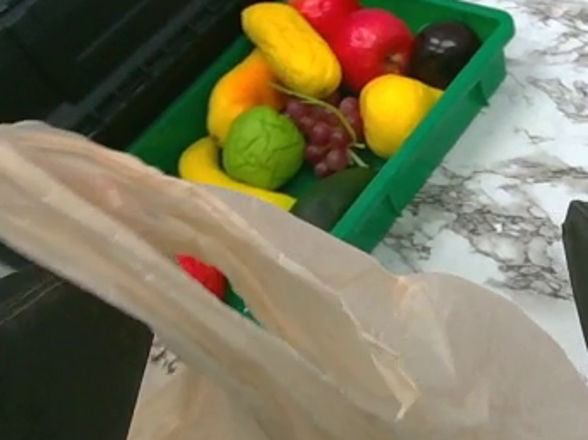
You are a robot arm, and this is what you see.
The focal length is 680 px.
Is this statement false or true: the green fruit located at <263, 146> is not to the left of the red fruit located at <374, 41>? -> false
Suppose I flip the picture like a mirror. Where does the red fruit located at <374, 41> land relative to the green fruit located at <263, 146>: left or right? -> left
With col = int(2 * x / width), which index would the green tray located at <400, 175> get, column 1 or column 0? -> column 1
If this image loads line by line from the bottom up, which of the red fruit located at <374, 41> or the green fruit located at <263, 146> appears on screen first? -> the green fruit
